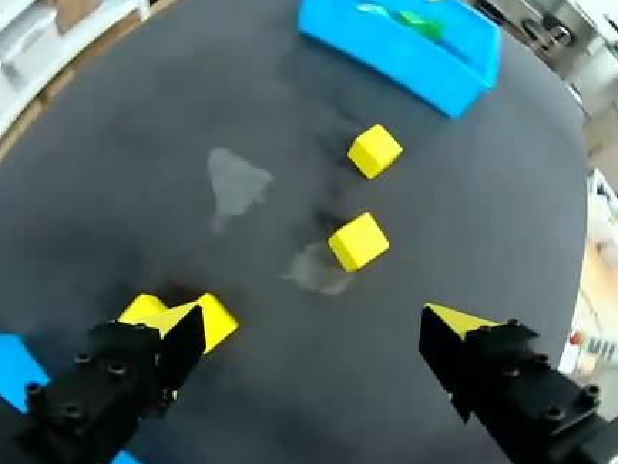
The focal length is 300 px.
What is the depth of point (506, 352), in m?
0.060
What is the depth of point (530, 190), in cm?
31.6
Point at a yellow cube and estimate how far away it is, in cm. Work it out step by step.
Pixel: (359, 241)
Edge pixels: (346, 224), (369, 260)
Apparent span = sqrt((369 - 346)**2 + (260 - 224)**2) = 43 px
Real span ~ 3.2 cm
Distance = focal length * real span / apparent span = 300 * 3.2 / 43 = 22.3 cm
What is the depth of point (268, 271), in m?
0.226
